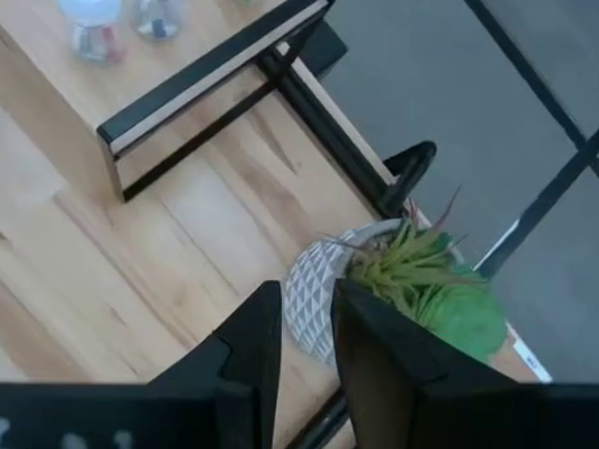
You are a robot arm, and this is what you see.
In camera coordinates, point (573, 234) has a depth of 1.60 m.
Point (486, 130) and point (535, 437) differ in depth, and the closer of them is point (535, 437).
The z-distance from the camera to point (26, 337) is 0.35 m.
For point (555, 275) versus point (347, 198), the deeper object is point (555, 275).
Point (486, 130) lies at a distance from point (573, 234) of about 0.50 m.
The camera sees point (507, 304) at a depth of 1.47 m.
